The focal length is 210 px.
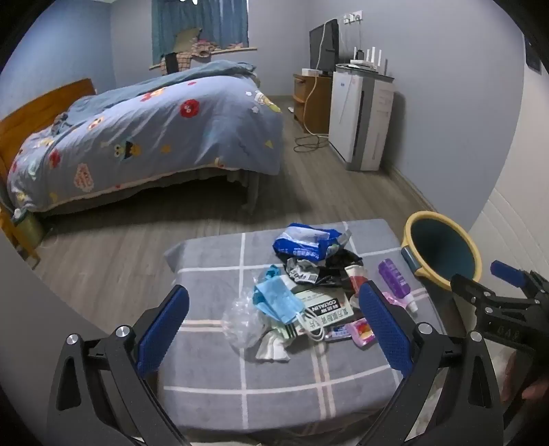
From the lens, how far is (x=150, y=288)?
24.50 inches

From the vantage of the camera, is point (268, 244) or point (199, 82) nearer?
point (268, 244)

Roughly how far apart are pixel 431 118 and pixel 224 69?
3.146 ft

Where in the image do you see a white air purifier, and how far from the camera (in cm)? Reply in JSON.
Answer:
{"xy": [360, 120], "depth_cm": 95.2}

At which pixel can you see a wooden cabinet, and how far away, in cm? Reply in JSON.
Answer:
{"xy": [312, 100], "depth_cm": 142.1}

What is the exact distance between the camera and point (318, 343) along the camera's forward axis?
307 mm

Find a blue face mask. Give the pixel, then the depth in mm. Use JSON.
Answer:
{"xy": [278, 300], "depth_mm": 308}

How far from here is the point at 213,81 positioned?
675 millimetres

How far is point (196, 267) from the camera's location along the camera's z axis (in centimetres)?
42.1

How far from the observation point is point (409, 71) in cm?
70.4

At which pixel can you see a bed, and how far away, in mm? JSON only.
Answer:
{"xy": [154, 130], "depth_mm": 665}

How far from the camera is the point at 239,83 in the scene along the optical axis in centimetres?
68.8

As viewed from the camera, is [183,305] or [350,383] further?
[350,383]

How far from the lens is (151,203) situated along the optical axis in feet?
3.149

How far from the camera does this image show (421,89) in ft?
2.218

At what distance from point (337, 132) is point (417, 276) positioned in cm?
109.6

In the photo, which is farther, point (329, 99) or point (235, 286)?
point (329, 99)

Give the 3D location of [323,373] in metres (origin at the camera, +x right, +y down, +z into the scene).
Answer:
(0.077, 0.232, 0.268)

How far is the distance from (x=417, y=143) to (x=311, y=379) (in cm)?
110.6

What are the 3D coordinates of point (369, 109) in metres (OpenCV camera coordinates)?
(0.496, -0.613, 0.907)
